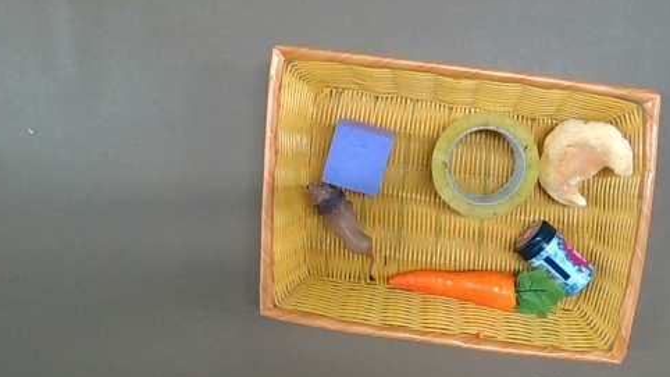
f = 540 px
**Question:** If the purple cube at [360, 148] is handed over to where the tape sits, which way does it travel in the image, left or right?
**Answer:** right

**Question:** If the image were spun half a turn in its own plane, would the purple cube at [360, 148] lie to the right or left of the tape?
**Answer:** right

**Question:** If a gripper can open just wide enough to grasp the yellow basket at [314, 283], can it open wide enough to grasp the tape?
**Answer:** yes

